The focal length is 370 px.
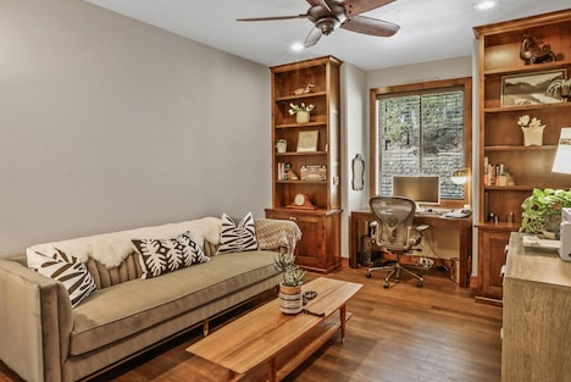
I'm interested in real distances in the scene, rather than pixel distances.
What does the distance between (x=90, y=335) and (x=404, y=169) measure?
4.07 metres

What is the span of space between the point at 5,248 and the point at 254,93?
3044mm

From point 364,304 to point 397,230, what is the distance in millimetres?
963

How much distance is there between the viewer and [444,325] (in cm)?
308

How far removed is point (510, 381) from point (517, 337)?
19 centimetres

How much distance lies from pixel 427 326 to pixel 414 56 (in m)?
3.09

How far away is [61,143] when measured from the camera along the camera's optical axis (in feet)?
9.17

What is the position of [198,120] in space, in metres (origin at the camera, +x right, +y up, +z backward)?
(-0.92, 0.76, -3.89)

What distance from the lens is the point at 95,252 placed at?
275cm

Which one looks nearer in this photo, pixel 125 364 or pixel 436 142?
pixel 125 364

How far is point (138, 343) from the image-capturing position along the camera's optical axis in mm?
2385

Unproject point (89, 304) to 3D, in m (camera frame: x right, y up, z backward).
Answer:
(-1.20, -0.69, -2.31)

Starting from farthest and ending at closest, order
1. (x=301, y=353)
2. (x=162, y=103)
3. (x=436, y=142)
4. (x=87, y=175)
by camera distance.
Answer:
1. (x=436, y=142)
2. (x=162, y=103)
3. (x=87, y=175)
4. (x=301, y=353)

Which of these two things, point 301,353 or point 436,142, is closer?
point 301,353

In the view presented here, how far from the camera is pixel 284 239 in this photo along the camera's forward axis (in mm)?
3887

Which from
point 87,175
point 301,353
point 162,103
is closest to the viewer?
point 301,353

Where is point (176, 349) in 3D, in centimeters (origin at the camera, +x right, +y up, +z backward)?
(-78, -113, -273)

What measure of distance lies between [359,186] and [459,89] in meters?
1.73

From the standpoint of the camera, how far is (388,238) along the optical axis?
163 inches

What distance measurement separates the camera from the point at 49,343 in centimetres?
197

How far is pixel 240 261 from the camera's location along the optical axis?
3.33 m

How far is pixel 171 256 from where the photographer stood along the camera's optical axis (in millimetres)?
3008

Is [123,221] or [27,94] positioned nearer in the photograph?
[27,94]
